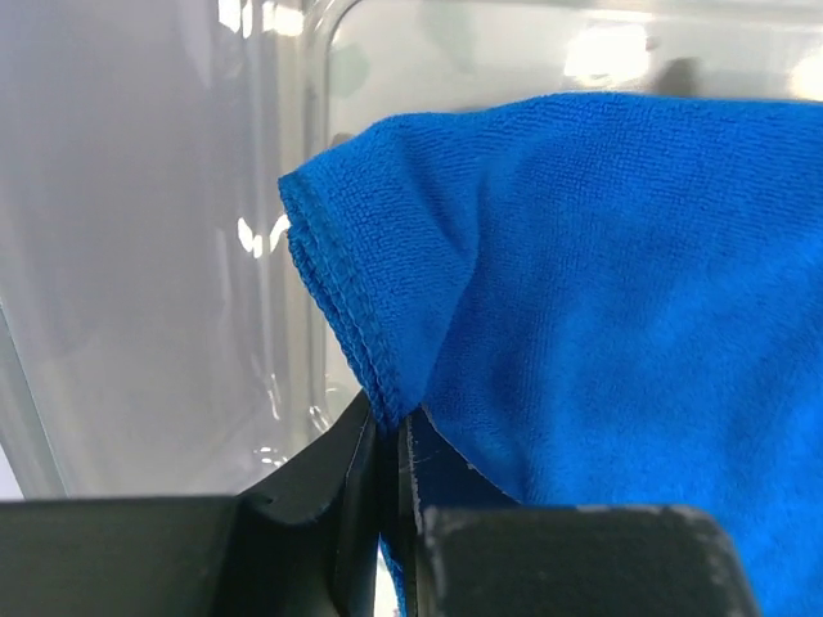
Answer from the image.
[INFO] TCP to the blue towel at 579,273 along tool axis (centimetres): 1.9
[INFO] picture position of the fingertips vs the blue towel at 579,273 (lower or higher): lower
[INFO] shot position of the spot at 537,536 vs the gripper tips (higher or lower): lower
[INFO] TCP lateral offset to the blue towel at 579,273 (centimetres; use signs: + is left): -5.2
